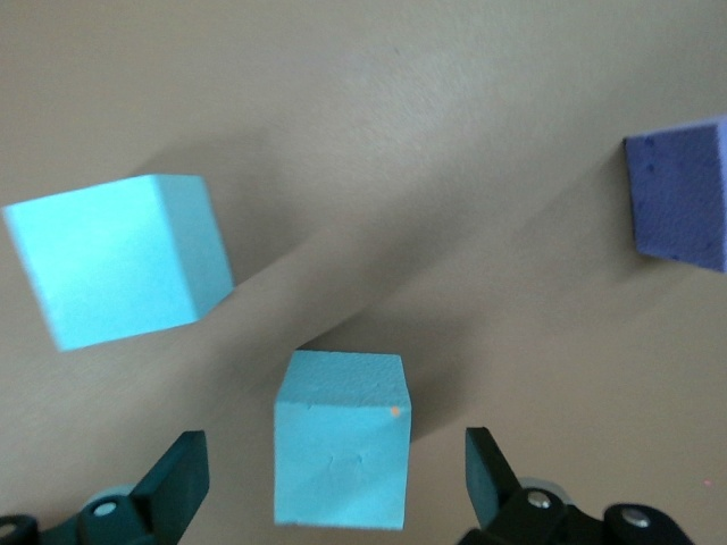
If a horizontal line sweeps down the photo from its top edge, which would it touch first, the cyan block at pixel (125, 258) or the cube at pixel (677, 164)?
The cube.
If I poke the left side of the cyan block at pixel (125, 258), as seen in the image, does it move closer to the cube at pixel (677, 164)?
Yes.
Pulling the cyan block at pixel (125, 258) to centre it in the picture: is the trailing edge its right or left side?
Left.
